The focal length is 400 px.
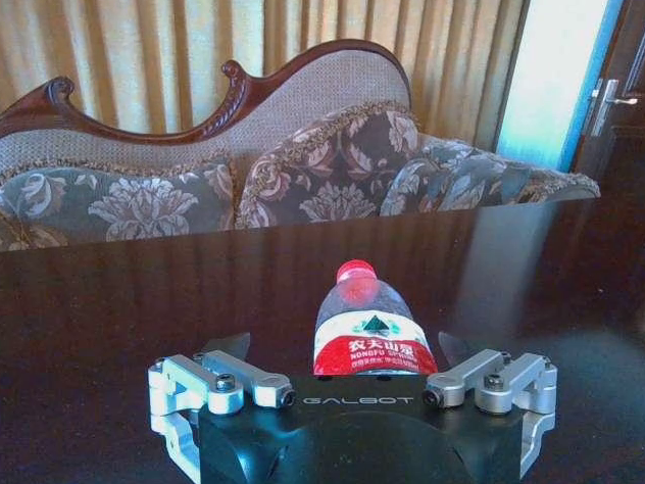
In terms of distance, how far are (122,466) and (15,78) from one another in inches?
80.50

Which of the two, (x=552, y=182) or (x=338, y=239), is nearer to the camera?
(x=338, y=239)

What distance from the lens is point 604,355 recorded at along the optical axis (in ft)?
1.007

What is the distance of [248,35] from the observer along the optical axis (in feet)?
6.268

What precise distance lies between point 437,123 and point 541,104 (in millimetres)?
673

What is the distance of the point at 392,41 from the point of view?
2253 mm

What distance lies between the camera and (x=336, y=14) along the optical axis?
6.875 feet

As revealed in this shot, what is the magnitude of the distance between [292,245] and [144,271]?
155 mm

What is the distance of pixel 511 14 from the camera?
242.4cm

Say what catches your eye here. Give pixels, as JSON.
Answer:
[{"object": "bottle", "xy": [368, 326]}]

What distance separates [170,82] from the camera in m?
1.894

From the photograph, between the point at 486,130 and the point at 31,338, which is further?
the point at 486,130

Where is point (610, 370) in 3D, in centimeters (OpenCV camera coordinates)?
(21.3, 9.5, 29.2)

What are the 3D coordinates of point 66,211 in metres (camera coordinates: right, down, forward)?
(-0.744, -0.087, 1.167)

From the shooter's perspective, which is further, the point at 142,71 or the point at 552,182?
the point at 142,71

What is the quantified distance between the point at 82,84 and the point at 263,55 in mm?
820

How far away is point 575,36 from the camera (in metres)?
1.817

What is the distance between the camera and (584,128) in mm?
1815
